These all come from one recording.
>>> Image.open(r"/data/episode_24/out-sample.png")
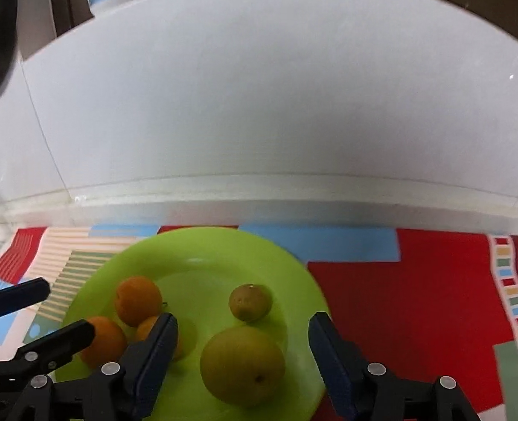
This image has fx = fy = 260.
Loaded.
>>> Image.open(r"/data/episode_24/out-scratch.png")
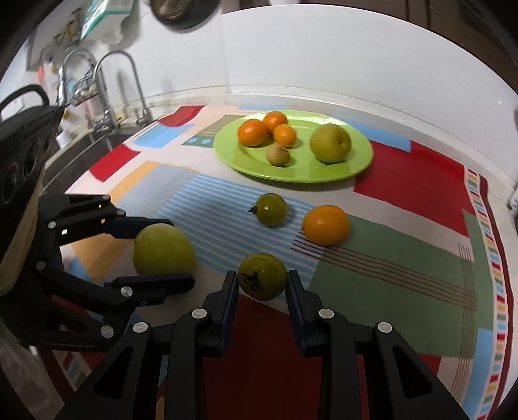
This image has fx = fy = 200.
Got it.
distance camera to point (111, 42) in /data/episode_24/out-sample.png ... 17.4cm.
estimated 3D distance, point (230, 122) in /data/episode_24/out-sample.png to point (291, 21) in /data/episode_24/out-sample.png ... 10.4cm.
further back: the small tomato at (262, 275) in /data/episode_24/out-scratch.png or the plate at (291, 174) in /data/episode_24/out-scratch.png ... The plate.
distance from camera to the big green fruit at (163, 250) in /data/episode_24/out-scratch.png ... 11.6cm.
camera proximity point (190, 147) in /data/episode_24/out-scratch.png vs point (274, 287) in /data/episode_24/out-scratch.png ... Point (274, 287) in /data/episode_24/out-scratch.png.
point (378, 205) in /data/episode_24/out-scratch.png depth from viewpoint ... 18.5cm.
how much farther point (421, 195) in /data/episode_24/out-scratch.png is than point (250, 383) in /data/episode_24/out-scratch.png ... 9.8cm.
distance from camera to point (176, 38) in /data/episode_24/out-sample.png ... 17.6cm.
